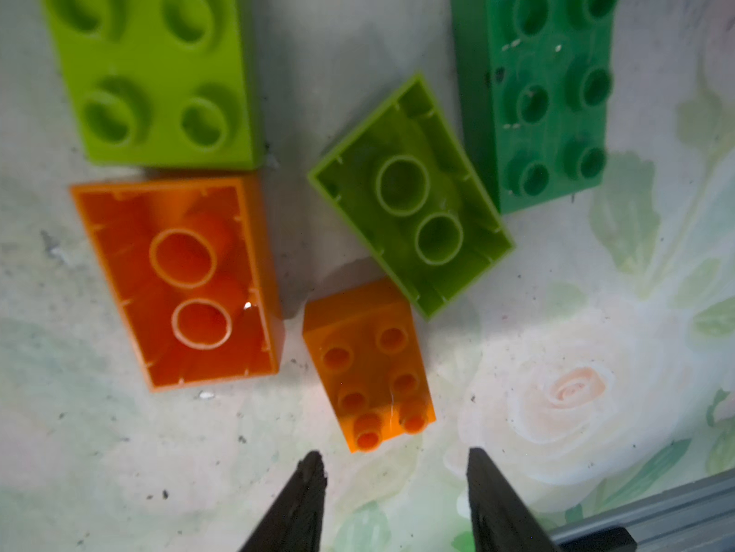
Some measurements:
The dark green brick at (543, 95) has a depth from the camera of 71mm.
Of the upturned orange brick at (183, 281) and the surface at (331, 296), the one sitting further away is the surface at (331, 296).
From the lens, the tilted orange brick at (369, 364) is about 94mm away.
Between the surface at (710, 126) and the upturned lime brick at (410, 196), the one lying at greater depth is the surface at (710, 126).
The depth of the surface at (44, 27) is 75mm.
